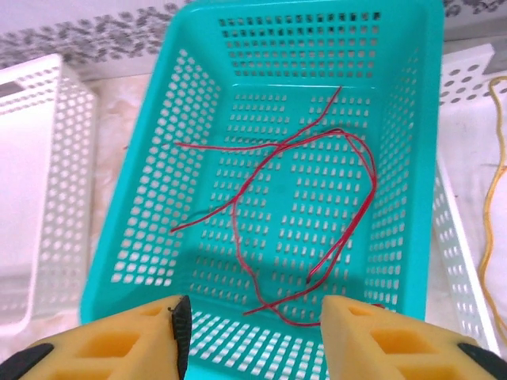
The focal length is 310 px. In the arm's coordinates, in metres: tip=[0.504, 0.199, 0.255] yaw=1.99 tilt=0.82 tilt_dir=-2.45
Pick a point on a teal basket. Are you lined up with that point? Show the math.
Teal basket: at (151, 222)
Spot straight below the gripper: (319, 303)
Offset right in the image ≈ -0.156 m
Offset up in the image ≈ 0.077 m
Image right, in the arm's axes = (cos(yaw), sin(yaw)) = (cos(1.99), sin(1.99)) = (-0.407, 0.913)
Image up, in the arm's axes = (-sin(yaw), cos(yaw)) = (-0.913, -0.407)
Move = offset right * image right + offset up * image up = -0.156 * (-0.407, 0.913) + 0.077 * (-0.913, -0.407) = (-0.007, -0.174) m
Target = tip + move = (0.504, 0.199) + (-0.007, -0.174) = (0.497, 0.025) m
Distance to move = sqrt((-0.007)^2 + (-0.174)^2) = 0.174 m
Lined up (within 0.02 m)? 0.174 >= 0.02, so no
